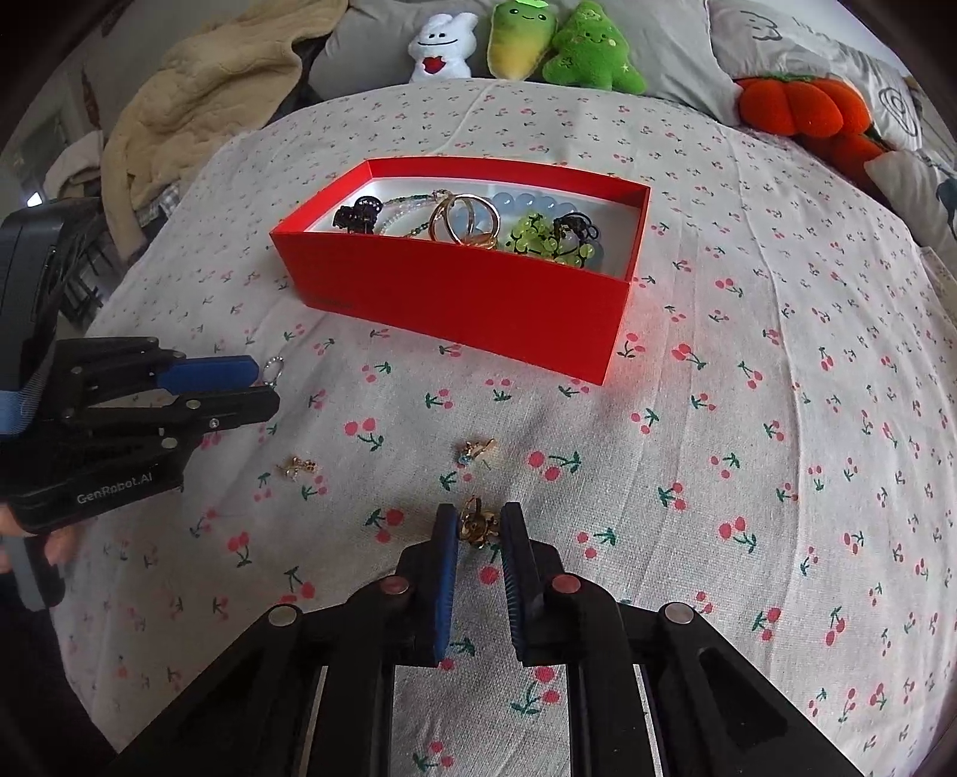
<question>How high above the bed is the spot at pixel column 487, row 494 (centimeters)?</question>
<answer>~0.0 centimeters</answer>
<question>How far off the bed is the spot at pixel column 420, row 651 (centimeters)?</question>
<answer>~5.1 centimeters</answer>
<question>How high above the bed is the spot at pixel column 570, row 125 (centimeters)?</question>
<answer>~3.0 centimeters</answer>
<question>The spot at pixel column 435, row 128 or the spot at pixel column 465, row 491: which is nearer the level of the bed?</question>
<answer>The spot at pixel column 465, row 491</answer>
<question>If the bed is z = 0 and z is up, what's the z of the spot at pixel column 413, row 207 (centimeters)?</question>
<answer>~3.4 centimeters</answer>
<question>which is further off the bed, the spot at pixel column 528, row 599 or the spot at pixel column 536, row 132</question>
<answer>The spot at pixel column 528, row 599</answer>
